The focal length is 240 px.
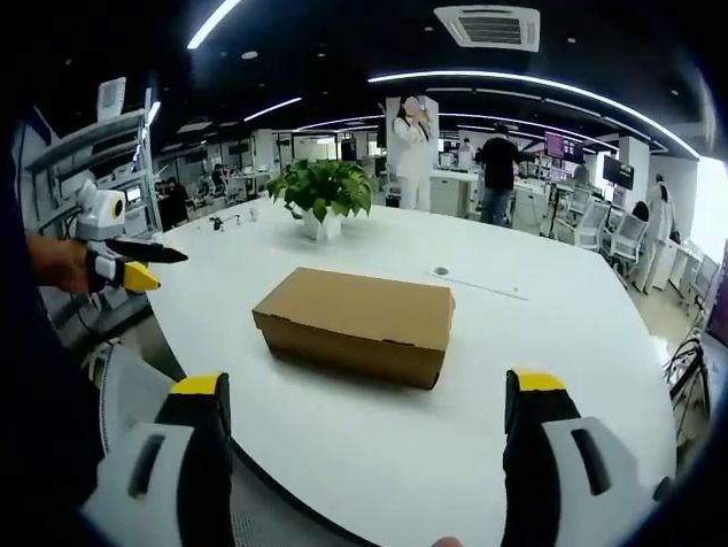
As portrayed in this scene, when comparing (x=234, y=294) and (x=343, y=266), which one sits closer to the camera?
(x=234, y=294)

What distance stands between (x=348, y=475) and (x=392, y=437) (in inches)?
3.01

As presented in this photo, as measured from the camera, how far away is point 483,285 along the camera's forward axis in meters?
0.57

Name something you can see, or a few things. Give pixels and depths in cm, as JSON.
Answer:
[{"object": "plant", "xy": [324, 191], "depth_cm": 75.4}, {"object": "small round port", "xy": [441, 271], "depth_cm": 63.6}]

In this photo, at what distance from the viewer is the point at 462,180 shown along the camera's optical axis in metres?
2.93

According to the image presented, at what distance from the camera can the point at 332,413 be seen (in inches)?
11.55

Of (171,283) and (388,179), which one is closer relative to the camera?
(171,283)

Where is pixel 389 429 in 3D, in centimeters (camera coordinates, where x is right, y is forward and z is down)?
(3.4, 26.8, 20.4)

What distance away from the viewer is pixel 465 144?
16.595 ft

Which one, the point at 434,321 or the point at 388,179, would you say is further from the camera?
the point at 388,179

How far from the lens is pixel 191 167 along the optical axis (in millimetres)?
4955

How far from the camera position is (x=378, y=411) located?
0.29m

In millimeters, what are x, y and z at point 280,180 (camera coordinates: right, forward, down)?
(-289, 761, -320)

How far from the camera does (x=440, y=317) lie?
33.2 cm

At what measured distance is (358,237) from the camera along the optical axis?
35.08 inches

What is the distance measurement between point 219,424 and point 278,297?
343 mm

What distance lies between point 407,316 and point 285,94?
600.3 cm

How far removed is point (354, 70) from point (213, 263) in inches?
183.32
